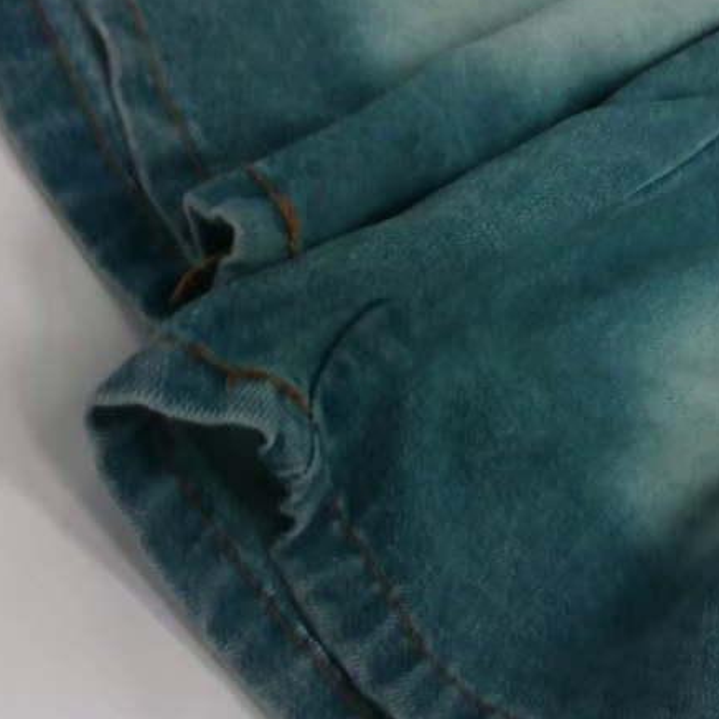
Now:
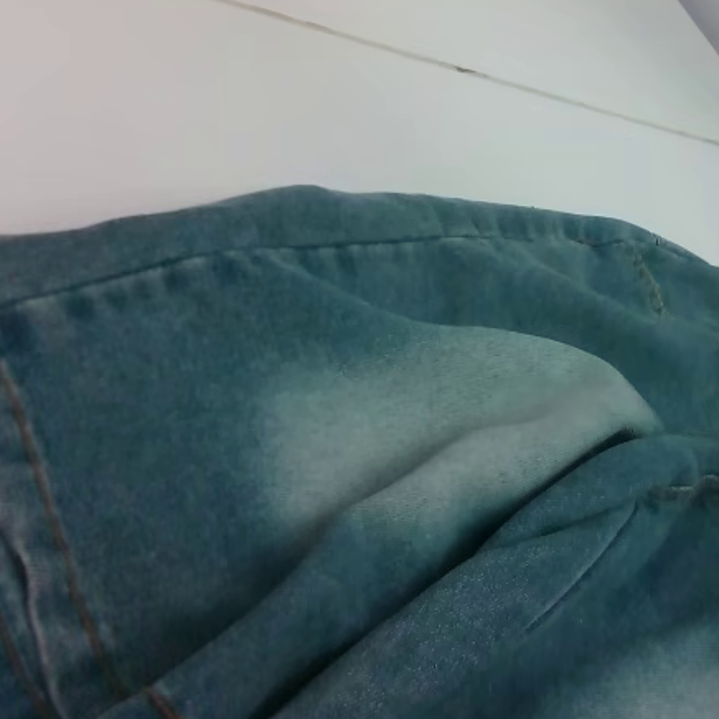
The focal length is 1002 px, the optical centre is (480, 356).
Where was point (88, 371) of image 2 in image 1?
out of view
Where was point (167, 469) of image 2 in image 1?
out of view
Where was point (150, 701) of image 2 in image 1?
[250, 176]
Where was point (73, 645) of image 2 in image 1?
[162, 136]
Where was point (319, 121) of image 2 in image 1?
out of view
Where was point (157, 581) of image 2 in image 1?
[247, 91]
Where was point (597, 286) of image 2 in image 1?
out of view
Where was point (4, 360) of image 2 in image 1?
out of view
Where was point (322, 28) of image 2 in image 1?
out of view
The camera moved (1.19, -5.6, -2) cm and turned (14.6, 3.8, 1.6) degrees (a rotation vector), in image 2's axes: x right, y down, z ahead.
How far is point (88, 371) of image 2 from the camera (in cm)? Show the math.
In image 1: out of view, so can't triangulate
Estimated depth ~ 27.7 cm
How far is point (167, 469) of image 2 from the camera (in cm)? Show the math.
In image 1: out of view, so can't triangulate
Estimated depth ~ 27.6 cm
